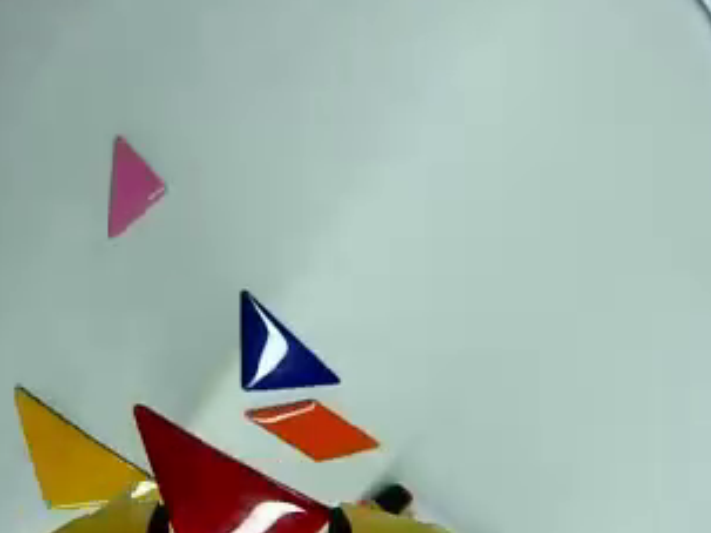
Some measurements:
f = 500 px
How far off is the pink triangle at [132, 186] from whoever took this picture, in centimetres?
17.4 centimetres

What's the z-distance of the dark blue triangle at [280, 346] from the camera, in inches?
7.9 inches

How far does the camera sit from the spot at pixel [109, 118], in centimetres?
16.8 centimetres

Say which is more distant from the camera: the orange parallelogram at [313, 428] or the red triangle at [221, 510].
The orange parallelogram

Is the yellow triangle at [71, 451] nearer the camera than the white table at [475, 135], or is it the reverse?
The yellow triangle

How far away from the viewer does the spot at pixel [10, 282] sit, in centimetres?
15.8 centimetres

